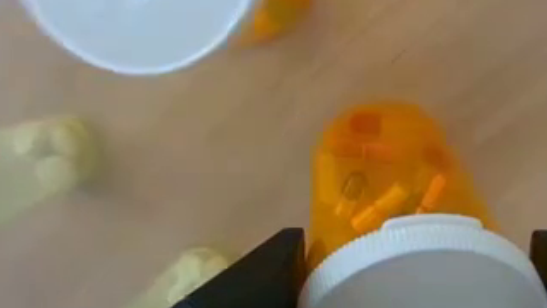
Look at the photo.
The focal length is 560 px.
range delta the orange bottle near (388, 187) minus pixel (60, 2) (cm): 3.1
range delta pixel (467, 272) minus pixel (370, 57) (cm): -7.2
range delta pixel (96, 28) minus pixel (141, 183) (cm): -8.2
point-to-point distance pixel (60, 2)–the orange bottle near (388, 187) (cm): 7.7
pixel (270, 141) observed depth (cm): 16.7
